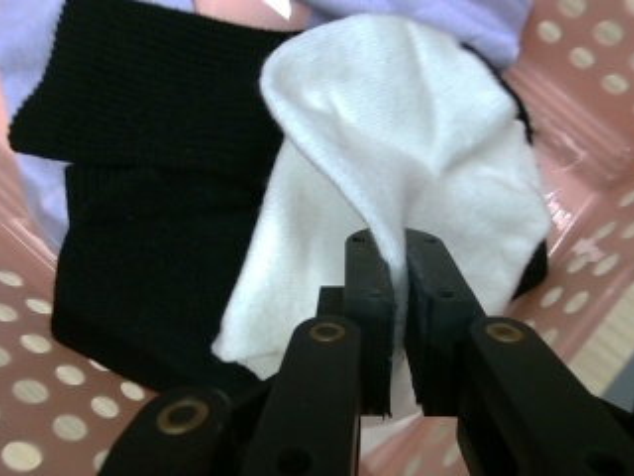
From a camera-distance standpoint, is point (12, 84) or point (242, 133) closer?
point (242, 133)

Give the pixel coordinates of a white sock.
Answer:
[399, 149]

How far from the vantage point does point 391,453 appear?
0.162m

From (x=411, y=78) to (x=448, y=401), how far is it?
0.078 meters

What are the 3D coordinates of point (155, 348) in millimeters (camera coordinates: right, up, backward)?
(-52, -36, -145)

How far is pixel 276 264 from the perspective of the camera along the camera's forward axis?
0.414ft

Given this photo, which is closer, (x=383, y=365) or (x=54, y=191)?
(x=383, y=365)

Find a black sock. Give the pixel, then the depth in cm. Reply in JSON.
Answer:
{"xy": [149, 189], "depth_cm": 14.8}

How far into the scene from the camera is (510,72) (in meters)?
0.166

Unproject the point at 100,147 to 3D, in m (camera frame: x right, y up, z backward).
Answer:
(-0.076, 0.032, -0.157)

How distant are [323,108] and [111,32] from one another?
0.116 meters

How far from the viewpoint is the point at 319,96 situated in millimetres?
101

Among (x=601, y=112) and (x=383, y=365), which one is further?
(x=601, y=112)

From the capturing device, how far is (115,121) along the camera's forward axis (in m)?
0.159

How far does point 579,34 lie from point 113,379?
0.196 meters

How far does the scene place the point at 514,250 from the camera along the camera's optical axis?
113 mm

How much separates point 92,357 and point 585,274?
16.6 cm

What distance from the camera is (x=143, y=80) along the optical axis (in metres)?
0.165

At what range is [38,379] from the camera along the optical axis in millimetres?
130
